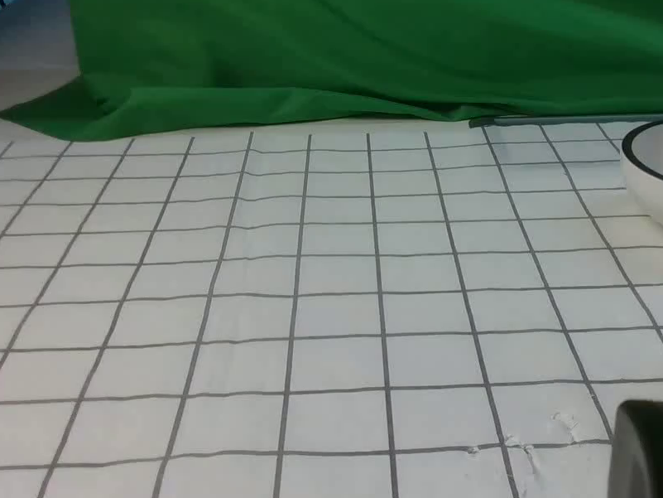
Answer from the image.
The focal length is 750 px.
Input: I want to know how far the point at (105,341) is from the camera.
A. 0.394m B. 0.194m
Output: A
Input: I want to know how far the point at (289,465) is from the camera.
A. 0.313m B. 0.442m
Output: A
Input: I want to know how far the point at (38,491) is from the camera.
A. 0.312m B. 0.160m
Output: A
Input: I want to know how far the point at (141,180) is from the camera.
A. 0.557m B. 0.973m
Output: A
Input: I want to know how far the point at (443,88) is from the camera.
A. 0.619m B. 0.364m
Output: A
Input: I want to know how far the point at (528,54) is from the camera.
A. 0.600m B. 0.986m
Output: A
